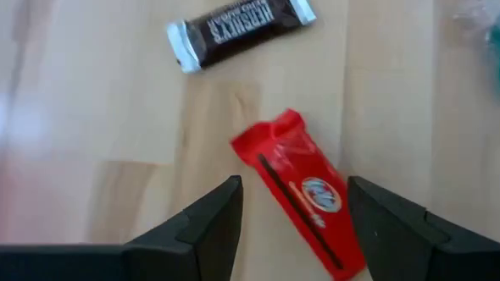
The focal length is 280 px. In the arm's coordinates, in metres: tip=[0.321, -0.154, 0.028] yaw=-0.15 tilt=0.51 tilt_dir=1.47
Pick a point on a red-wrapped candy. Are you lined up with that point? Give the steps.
Red-wrapped candy: at (302, 188)
Going straight down, the gripper lands at: (293, 187)
Error right in the picture ≈ 0.004 m
Error up in the picture ≈ -0.001 m
Picture right, in the arm's axes = (cos(yaw), sin(yaw)) = (cos(-0.15), sin(-0.15)) = (0.989, -0.149)
Picture up, in the arm's axes = (-sin(yaw), cos(yaw)) = (0.149, 0.989)
Move = error right × picture right + error up × picture up = 0.004 × (0.989, -0.149) + (-0.001) × (0.149, 0.989) = (0.004, -0.002) m
Target = tip + move = (0.321, -0.154) + (0.004, -0.002) = (0.325, -0.156) m
Distance to move = √(0.004² + (-0.002)²) = 0.004 m
Lined up (within 0.02 m)? 0.004 < 0.02, so yes
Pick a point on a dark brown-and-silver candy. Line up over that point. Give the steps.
Dark brown-and-silver candy: at (239, 23)
Going straight down, the gripper lands at: (293, 187)
Error right in the picture ≈ -0.027 m
Error up in the picture ≈ 0.086 m
Picture right, in the arm's axes = (cos(yaw), sin(yaw)) = (cos(-0.15), sin(-0.15)) = (0.989, -0.149)
Picture up, in the arm's axes = (-sin(yaw), cos(yaw)) = (0.149, 0.989)
Move = error right × picture right + error up × picture up = -0.027 × (0.989, -0.149) + 0.086 × (0.149, 0.989) = (-0.014, 0.089) m
Target = tip + move = (0.321, -0.154) + (-0.014, 0.089) = (0.307, -0.065) m
Distance to move = √((-0.014)² + 0.089²) = 0.090 m
Lined up already (within 0.02 m)? 0.090 ≥ 0.02, so no
